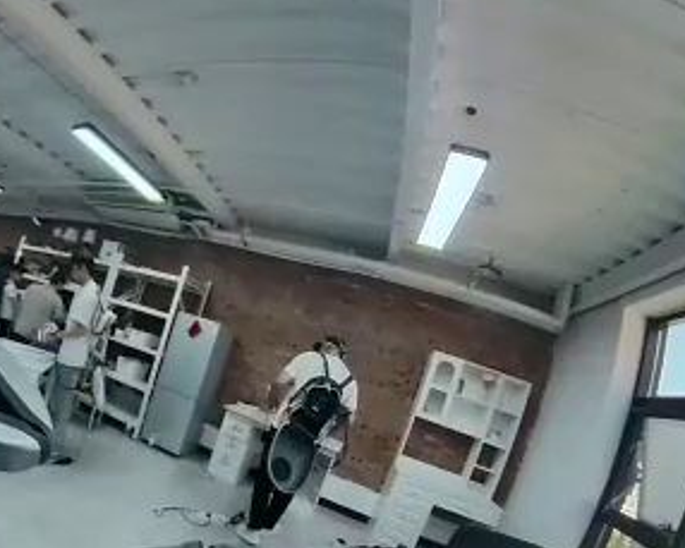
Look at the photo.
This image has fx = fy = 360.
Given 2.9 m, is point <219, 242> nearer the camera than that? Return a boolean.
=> false
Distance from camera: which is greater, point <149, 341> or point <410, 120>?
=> point <149, 341>
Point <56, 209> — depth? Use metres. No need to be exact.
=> 4.4 m
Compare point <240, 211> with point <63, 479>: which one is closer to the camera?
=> point <63, 479>
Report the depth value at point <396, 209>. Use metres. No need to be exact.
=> 3.1 m
